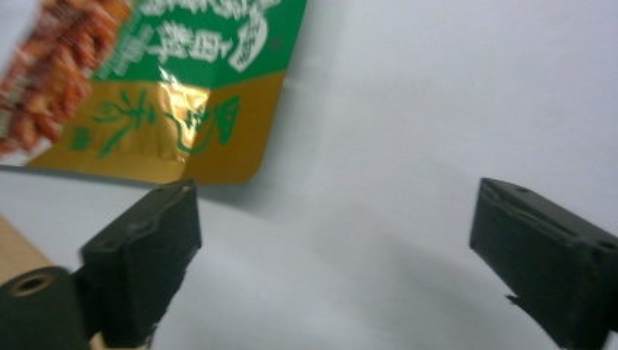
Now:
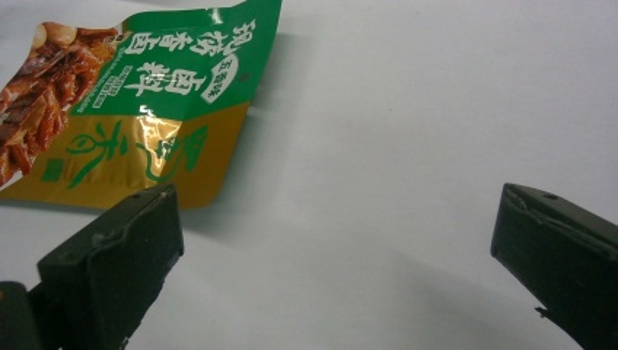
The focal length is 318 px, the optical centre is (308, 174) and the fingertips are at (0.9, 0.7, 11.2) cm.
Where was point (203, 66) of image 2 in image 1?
[229, 30]
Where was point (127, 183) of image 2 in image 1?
[158, 154]
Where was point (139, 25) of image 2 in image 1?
out of view
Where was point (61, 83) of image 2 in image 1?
[79, 46]
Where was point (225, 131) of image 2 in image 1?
[259, 103]
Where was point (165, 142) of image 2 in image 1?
[194, 112]
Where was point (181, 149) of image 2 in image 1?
[212, 120]
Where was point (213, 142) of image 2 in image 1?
[247, 113]
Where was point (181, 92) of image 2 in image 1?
[207, 58]
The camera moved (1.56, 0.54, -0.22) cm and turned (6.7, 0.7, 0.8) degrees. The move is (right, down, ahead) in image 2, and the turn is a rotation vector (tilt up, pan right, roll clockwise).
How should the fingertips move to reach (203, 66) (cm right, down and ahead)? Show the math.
In image 1: (229, 30)
Lens distortion: small
Without the rotation = (229, 30) rotated by (-6.7, -0.7, -0.8) degrees = (227, 73)
Disparity in x = 227 - 203 = 24 px
Pixels from centre = 227 - 308 = -81 px
Depth = (focal length × move right - pixels from centre × move ahead) / disparity = (318 × 1.56 - (-81) × (-0.22)) / 24 = (496.08 - 17.82) / 24 = 478.26 / 24 = 19.9 cm
Right of the camera = (x - centre x) × depth / focal length = (203 - 308) × 19.9 / 318 = -6.6 cm
Down from the camera = (y - centre y) × depth / focal length = (66 - 174) × 19.9 / 318 = -6.8 cm
Offset = (right, down, depth) - fingertips = (-6.6, -6.8, 19.9) - (0.9, 0.7, 11.2) = (-7.5, -7.5, 8.7) cm
Between the fingers? no
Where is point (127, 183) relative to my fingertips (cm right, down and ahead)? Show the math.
In image 1: (158, 154)
Lens distortion: small
Without the rotation = (158, 154) rotated by (-6.7, -0.7, -0.8) degrees = (153, 193)
Disparity in x = 153 - 127 = 26 px
Pixels from centre = 153 - 308 = -155 px
Depth = (focal length × move right - pixels from centre × move ahead) / disparity = (318 × 1.56 - (-155) × (-0.22)) / 26 = (496.08 - 34.1) / 26 = 461.98 / 26 = 17.8 cm
Right of the camera = (x - centre x) × depth / focal length = (127 - 308) × 17.8 / 318 = -10.1 cm
Down from the camera = (y - centre y) × depth / focal length = (183 - 174) × 17.8 / 318 = 0.5 cm
Offset = (right, down, depth) - fingertips = (-10.1, 0.5, 17.8) - (0.9, 0.7, 11.2) = (-11.0, -0.2, 6.6) cm
Between the fingers? no
